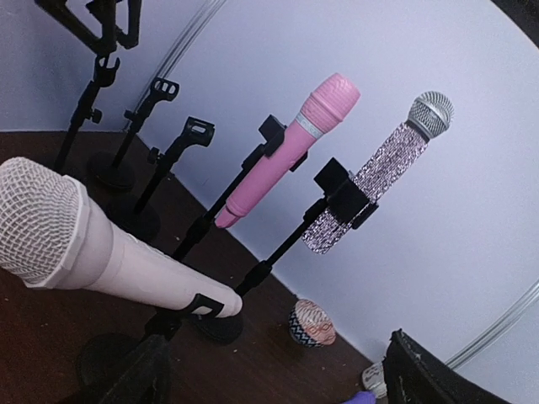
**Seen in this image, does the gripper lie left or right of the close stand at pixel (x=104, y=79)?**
right

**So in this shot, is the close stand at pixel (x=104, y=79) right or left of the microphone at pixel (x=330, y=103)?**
left

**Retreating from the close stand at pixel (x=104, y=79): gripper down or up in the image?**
down

